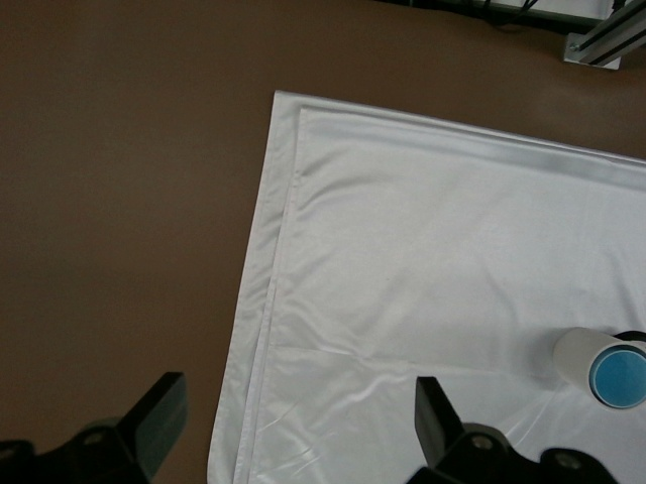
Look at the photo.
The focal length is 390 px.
| the surface at [448, 127] distance from lens (m) | 0.569 |
| the surface at [499, 320] depth (m) | 0.582 |
| lens-to-surface at [373, 68] distance (m) | 0.569 |
| range to the surface at [132, 458] (m) | 0.101 |
| estimated 3D distance, the surface at [448, 127] to the surface at [156, 360] (m) | 0.557 |
| the surface at [313, 446] range from camera (m) | 0.592 |
| the surface at [156, 360] distance from lens (m) | 0.590 |
